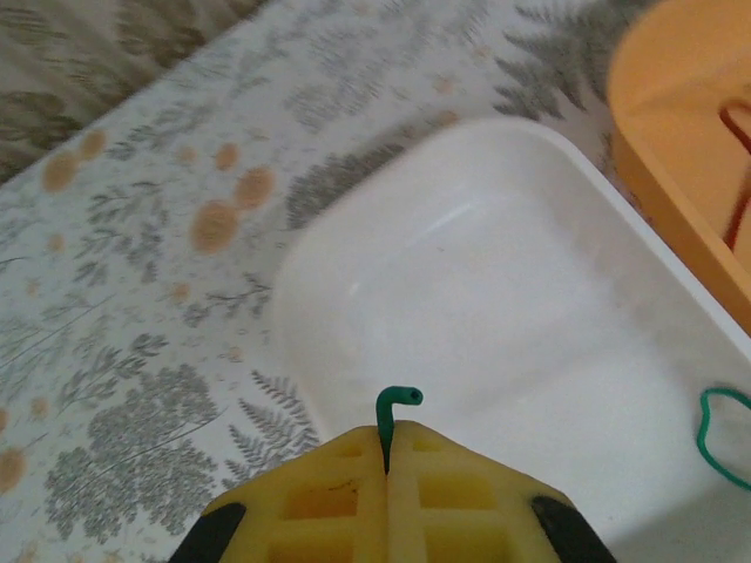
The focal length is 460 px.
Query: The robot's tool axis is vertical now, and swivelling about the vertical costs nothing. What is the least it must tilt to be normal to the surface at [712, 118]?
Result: 3°
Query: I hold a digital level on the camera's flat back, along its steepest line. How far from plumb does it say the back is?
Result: 68°
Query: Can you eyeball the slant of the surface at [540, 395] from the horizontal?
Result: 1°
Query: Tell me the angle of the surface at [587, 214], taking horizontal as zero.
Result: 84°
